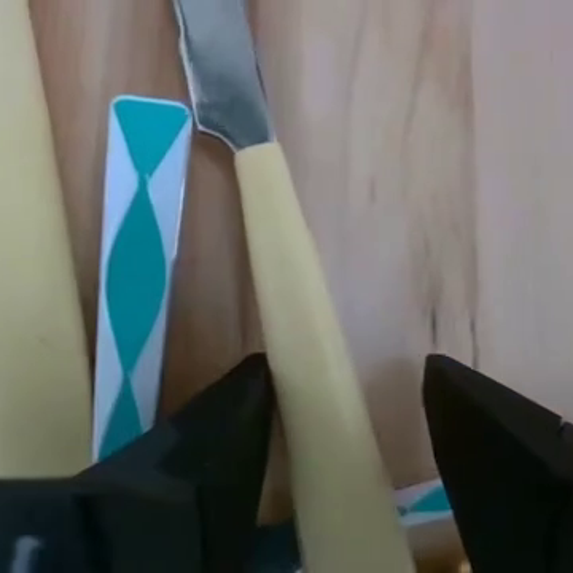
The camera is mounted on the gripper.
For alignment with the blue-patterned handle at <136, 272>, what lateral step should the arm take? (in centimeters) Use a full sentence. Measured left/right from the fingertips, the blue-patterned handle at <136, 272> sits 4.1 cm to the left.
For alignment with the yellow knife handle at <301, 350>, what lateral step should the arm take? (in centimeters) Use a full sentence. Measured left/right from the fingertips, the yellow knife handle at <301, 350> sits 1.0 cm to the left.
